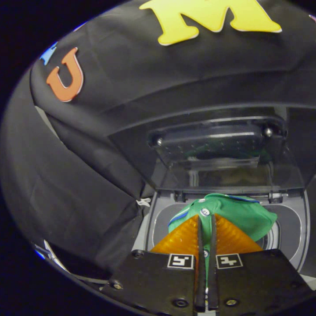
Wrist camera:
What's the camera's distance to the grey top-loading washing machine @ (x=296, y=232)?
It's about 12 cm away.
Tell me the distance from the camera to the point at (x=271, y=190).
The point at (x=271, y=190) sits about 18 cm away.
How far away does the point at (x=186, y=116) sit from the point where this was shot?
15 cm, roughly.
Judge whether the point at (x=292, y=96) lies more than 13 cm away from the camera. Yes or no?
yes
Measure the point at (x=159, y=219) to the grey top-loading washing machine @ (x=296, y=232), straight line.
Close to 28 cm.
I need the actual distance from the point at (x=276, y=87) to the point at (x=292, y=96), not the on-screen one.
Straight line: 8 cm.
